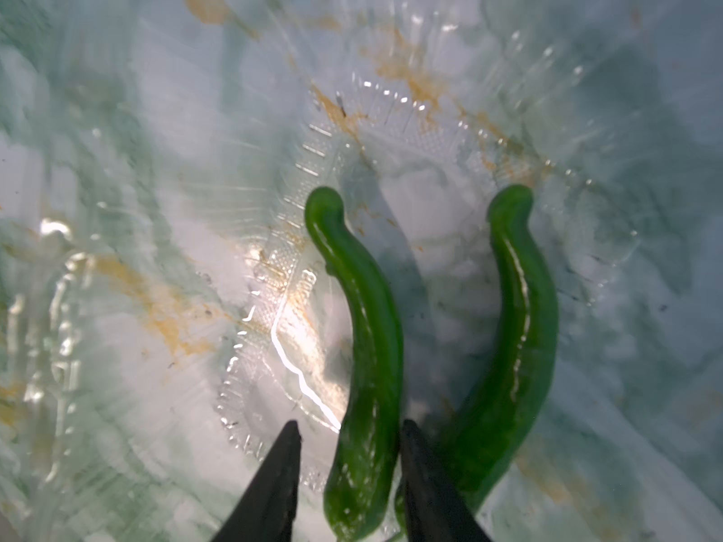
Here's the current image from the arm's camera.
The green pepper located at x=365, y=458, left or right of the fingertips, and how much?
right: 0.7 cm
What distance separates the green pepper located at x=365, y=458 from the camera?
9.0 cm
